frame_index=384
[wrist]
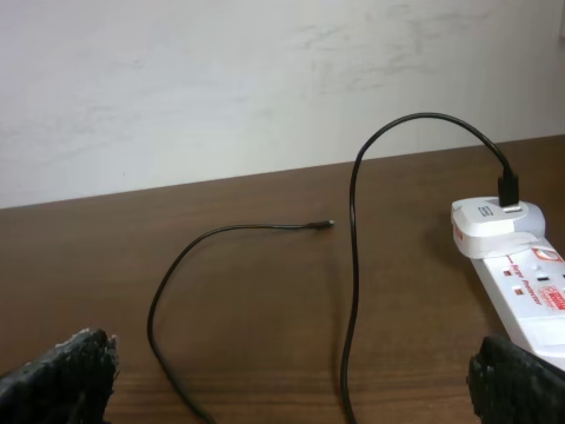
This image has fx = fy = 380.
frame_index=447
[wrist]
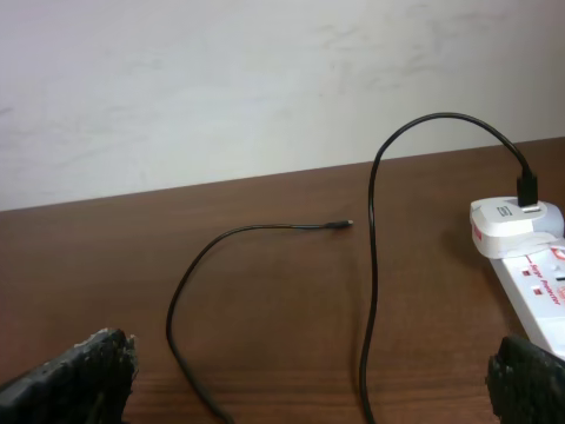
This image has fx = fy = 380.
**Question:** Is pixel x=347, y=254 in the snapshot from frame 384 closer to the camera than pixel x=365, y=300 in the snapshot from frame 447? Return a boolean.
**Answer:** False

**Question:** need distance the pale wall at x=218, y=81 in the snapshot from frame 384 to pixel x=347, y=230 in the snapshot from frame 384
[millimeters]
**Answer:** 302 millimetres

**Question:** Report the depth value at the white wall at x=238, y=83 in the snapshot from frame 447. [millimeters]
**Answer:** 576 millimetres

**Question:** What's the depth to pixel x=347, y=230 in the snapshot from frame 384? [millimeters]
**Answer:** 448 millimetres

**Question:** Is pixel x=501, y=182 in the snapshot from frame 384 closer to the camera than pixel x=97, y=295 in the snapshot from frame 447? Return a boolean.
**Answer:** True

